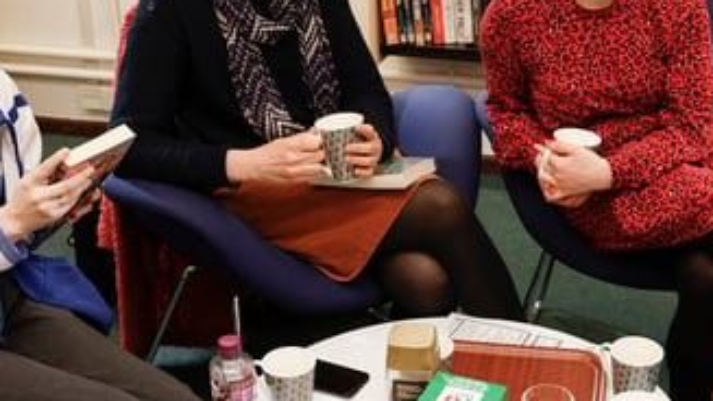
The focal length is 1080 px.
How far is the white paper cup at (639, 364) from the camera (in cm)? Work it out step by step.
Edges: (636, 335), (636, 390)
Actual span parallel to the image plane: about 8.7 cm
Span in the image = 390 - 335 = 55 px
Distance from the camera = focal length * actual span / span in the image = 1080 * 8.7 / 55 = 170.8 cm
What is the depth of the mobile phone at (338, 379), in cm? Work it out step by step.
Edges: (314, 366), (368, 382)
Actual span parallel to the image plane: about 9.2 cm
Span in the image = sqrt((368 - 314)^2 + (382 - 366)^2) = 56 px
Distance from the camera = focal length * actual span / span in the image = 1080 * 9.2 / 56 = 177.4 cm
